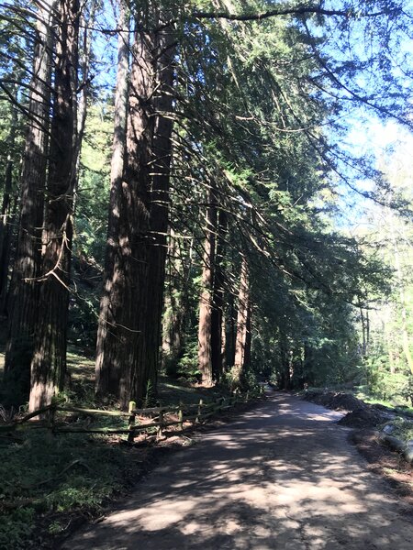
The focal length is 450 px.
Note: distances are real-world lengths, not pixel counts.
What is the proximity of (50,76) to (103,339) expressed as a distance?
7101 millimetres

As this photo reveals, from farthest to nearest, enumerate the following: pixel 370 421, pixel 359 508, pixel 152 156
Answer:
pixel 370 421 > pixel 152 156 > pixel 359 508

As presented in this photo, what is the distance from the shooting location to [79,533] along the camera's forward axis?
16.0 ft

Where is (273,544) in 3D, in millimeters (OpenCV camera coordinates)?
(677, 2749, 4594)

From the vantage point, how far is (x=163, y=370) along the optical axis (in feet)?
66.0

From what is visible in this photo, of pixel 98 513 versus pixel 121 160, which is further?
pixel 121 160

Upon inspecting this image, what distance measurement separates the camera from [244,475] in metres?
7.08

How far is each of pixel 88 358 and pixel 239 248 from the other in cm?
841

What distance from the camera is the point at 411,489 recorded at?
6758 mm

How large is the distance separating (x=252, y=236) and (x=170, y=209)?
4.35m

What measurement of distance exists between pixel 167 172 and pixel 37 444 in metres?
7.65

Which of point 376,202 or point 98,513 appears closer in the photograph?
point 98,513

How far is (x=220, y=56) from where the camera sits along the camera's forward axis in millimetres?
7340

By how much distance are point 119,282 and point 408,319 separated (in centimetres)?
3515

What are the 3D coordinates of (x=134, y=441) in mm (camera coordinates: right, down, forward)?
(-1377, 3184, 8633)

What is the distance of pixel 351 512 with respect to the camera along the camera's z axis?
18.4 ft

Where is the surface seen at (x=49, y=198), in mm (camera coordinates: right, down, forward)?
(-3189, -1552, 9148)

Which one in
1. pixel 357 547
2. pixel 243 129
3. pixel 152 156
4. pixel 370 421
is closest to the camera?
pixel 357 547

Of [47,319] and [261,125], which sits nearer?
[47,319]

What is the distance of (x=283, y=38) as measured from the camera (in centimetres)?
1205

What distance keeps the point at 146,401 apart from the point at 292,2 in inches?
430

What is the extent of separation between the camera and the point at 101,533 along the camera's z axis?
4859 millimetres

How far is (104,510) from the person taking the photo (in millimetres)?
5457
